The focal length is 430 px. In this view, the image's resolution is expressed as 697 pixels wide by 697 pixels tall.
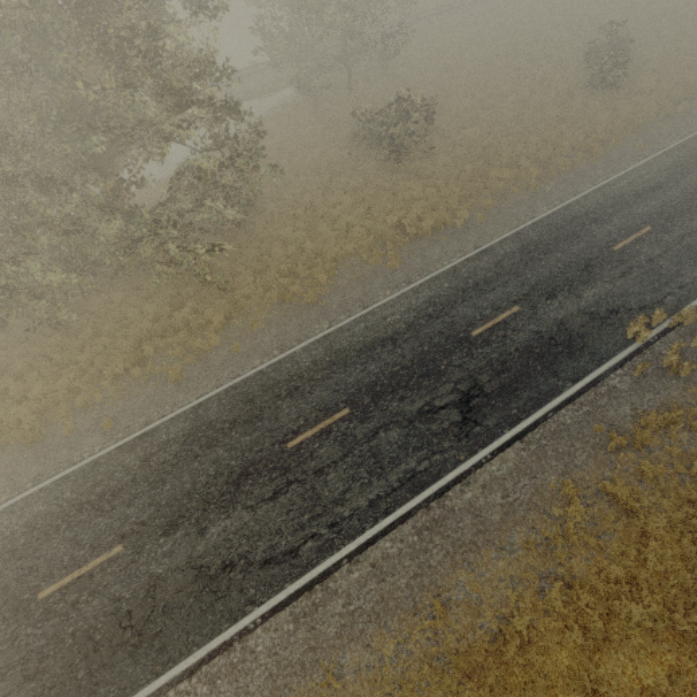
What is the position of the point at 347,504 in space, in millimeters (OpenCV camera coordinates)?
(-3, 4380, 12153)

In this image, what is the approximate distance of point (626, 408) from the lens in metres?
12.6

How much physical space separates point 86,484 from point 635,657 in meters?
15.5

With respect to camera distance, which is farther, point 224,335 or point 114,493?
point 224,335

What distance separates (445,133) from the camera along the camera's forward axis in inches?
1018

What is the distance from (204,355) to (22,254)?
6.57 meters

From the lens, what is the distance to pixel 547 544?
10727 millimetres

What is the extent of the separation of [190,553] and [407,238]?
14.6 metres

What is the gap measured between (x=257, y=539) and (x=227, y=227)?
43.9ft

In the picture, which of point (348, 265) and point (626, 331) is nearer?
point (626, 331)

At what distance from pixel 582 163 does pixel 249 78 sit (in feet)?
93.2

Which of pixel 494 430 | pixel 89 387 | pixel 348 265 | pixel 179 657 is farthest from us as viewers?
pixel 348 265

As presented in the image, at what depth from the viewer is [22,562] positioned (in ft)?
42.0

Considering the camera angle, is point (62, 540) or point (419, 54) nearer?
point (62, 540)

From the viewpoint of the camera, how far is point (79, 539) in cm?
1293

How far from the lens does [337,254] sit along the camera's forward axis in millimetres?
19676

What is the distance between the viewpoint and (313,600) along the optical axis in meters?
10.9

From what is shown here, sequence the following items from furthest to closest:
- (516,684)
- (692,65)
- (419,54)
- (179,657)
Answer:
(419,54)
(692,65)
(179,657)
(516,684)

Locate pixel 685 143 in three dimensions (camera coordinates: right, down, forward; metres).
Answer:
(17.35, -10.57, 20.82)

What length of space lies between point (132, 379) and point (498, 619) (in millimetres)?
14681

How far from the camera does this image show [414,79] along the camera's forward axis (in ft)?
104

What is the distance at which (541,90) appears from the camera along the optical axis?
87.5 feet
